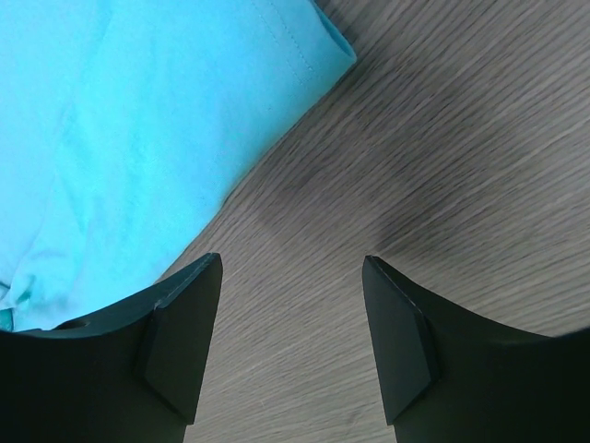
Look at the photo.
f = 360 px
Question: How far do I shift left or right to line up with the cloth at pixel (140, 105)? Roughly is fine.
Answer: Left by 0.08 m.

Question: How far forward along the tool axis does the cloth sit relative to the gripper's fingertips? Roughly is fine.
Answer: Around 0.08 m.

